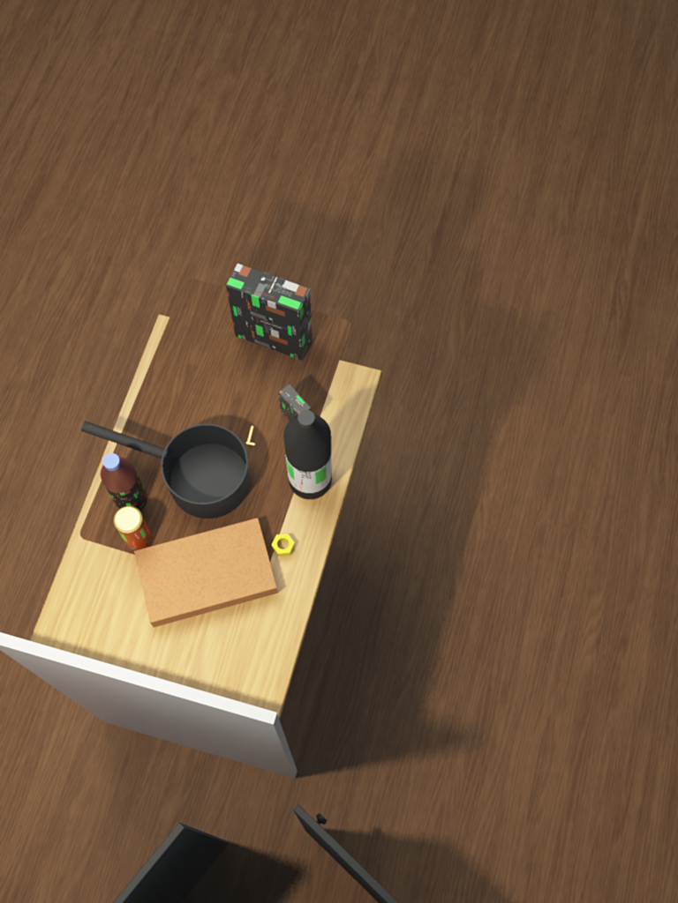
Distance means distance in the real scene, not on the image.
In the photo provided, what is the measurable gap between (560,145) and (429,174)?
45.1 centimetres

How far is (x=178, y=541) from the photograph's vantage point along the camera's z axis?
2.074 metres

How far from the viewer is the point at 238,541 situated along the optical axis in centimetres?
207.4

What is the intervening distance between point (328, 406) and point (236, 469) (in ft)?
0.779

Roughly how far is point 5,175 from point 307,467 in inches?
79.61

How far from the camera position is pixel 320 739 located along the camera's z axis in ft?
9.135

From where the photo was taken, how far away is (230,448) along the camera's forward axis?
7.167ft

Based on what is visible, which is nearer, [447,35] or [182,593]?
[182,593]

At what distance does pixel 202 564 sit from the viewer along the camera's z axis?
2.056 m

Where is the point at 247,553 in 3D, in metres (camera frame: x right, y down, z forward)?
(-0.178, 0.199, 2.065)

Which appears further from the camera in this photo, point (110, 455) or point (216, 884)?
point (216, 884)

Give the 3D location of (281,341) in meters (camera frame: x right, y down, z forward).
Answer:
(-0.121, -0.231, 2.227)

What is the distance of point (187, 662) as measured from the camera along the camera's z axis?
2026 mm

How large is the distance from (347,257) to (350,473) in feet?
4.401

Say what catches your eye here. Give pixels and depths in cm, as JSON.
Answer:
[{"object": "bottle", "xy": [308, 455], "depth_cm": 193.3}]

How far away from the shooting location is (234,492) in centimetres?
205.9

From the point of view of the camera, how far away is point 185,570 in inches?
80.76

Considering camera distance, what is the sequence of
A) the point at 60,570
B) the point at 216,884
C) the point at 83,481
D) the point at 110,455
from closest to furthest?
the point at 110,455
the point at 60,570
the point at 216,884
the point at 83,481
